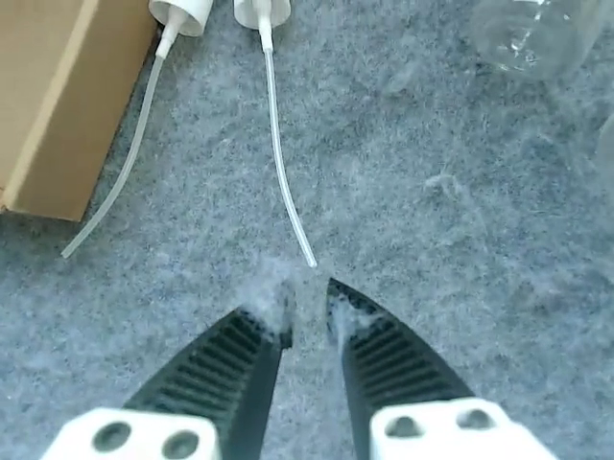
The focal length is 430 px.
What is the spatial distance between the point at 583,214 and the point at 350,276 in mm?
93

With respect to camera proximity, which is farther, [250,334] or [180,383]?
[250,334]

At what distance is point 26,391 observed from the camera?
181 millimetres

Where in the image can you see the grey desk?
[460,212]

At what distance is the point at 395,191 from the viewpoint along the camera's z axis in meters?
0.175

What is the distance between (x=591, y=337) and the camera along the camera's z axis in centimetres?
16.2

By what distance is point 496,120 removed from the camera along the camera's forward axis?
0.572 ft

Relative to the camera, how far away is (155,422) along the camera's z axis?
7.6 centimetres

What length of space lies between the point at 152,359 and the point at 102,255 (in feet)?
0.160

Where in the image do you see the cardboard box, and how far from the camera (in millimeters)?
[48, 96], 148 millimeters

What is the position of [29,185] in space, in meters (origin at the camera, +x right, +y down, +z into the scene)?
(-0.095, -0.015, 0.148)

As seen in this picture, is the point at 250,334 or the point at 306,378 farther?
the point at 306,378

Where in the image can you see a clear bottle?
(537,33)

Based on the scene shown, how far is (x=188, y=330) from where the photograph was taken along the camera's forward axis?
0.177 metres

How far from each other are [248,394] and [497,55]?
0.163 meters

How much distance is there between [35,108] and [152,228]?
0.253 ft

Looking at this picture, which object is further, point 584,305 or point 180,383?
point 584,305

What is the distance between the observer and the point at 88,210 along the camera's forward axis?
187 mm

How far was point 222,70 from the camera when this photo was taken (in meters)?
0.188

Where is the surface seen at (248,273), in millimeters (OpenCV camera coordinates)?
(-24, 18, 177)
